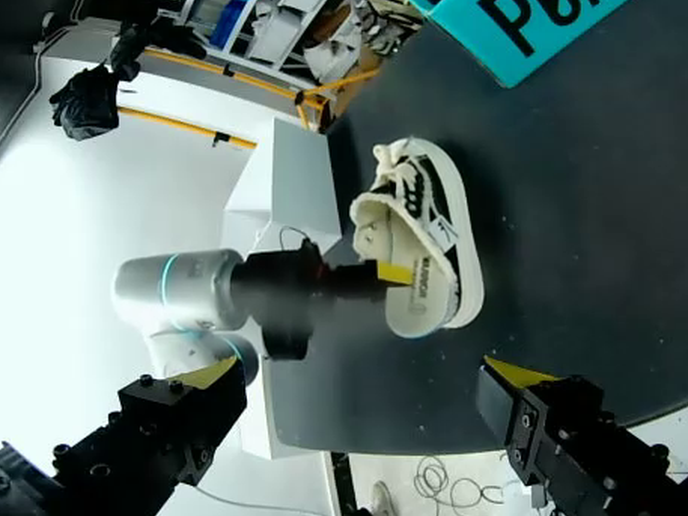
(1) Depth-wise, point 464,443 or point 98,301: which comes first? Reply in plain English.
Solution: Of the two, point 464,443 and point 98,301, the one nearest the camera is point 464,443.
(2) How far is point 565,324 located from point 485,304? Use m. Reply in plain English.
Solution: As the crow flies, point 565,324 to point 485,304 is 0.10 m.
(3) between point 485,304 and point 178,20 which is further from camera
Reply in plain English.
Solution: Depth comparison of point 485,304 and point 178,20: the farther is point 178,20.
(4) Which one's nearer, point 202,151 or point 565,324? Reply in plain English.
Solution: Looking at point 202,151 and point 565,324, the camera sits closer to point 565,324.
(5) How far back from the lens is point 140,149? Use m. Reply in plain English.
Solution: Point 140,149 sits 1.59 m from the camera.
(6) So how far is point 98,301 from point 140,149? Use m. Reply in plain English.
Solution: Measured point to point, point 98,301 and point 140,149 are 0.95 m apart.
